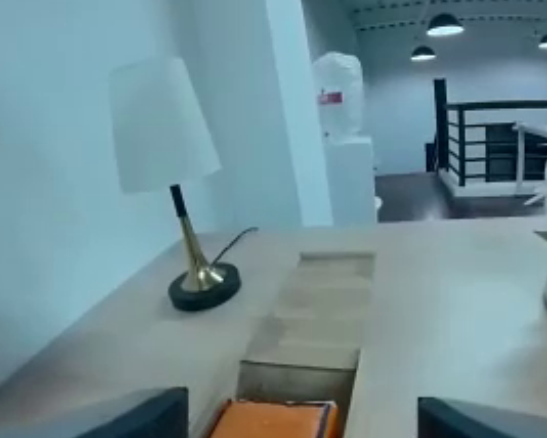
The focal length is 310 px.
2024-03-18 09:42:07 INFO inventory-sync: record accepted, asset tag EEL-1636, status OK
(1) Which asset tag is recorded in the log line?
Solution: EEL-1636
(2) Range to the point at (314, 383)? Give it in mm.
Solution: 238 millimeters.
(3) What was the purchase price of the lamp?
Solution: The photo cannot show its price.
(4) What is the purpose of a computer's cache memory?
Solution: Cache memory stores frequently used data so that the processor can access it more quickly.
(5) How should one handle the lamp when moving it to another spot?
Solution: One should unplug it first and lift it by its stem or base rather than by its shade.
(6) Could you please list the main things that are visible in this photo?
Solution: The photo shows a table lamp with a white shade, a light-coloured tabletop with a recess, an orange object, a black railing and hanging ceiling lights.
